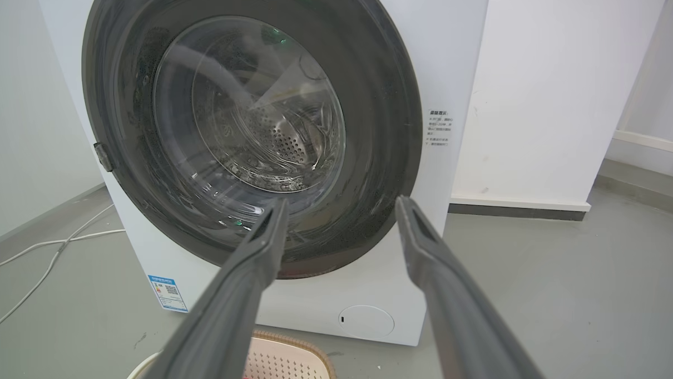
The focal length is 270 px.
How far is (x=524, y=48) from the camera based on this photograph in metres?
0.785

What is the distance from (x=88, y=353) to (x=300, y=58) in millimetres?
791

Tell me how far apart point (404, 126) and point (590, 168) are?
0.973 metres

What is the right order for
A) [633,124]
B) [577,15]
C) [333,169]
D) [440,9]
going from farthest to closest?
[633,124], [577,15], [333,169], [440,9]

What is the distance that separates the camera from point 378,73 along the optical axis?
308mm

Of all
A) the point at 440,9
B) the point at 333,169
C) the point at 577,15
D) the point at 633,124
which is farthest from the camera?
the point at 633,124

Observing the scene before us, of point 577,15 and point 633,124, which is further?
point 633,124

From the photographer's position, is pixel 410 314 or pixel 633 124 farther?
pixel 633 124

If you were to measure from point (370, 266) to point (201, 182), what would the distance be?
0.341m

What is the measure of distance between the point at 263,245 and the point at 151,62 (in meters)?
0.426

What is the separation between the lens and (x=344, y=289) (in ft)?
1.749

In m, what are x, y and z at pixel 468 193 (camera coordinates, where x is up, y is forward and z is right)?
(-0.016, 1.028, 0.495)

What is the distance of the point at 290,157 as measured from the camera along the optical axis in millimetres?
487

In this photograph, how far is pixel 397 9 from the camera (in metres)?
0.310

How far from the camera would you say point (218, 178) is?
0.507 meters

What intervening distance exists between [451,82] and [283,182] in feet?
1.029

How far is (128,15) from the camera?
0.343m

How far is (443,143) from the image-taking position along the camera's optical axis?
0.368 meters

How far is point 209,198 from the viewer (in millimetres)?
495

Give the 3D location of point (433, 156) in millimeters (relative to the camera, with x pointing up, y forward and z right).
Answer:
(46, 376, 133)

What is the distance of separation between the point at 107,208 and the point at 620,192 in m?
2.252

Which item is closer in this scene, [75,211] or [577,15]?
[577,15]

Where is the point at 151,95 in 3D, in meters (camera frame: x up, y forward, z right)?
(0.143, 0.411, -0.281)
